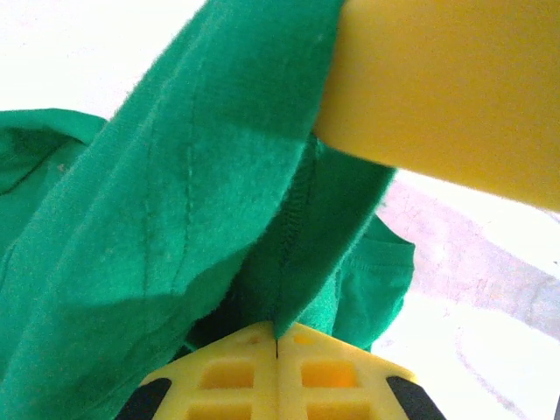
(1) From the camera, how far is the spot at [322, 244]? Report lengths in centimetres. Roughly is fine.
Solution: 7 centimeters.
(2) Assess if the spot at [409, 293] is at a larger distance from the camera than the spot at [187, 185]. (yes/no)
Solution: Yes.
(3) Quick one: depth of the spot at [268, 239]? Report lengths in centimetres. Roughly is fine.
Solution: 8 centimeters.
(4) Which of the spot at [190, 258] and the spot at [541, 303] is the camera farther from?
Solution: The spot at [541, 303].
